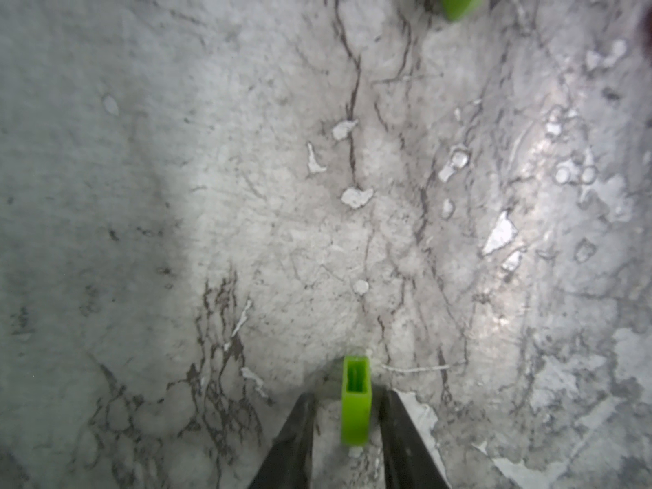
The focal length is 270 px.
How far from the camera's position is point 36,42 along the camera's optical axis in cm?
8.0

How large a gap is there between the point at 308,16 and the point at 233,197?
51 millimetres

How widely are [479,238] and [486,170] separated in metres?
0.020

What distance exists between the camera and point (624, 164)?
0.077 meters

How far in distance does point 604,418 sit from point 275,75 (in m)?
0.154

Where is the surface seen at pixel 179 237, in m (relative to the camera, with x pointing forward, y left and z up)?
(0.087, 0.044, 0.002)

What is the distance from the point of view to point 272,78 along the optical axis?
3.09 inches

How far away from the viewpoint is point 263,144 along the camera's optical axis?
0.081m

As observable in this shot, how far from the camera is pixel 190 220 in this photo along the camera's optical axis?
86 millimetres

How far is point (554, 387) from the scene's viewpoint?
90 mm

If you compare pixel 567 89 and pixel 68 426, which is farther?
pixel 68 426

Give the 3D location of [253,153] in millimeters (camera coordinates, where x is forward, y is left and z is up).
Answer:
(82, 21, 25)

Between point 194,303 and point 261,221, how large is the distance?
34 millimetres

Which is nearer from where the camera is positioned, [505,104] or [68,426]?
[505,104]

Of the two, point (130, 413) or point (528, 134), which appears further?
point (130, 413)

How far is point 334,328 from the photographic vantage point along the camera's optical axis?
3.54 inches

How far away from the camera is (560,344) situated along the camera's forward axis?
87mm
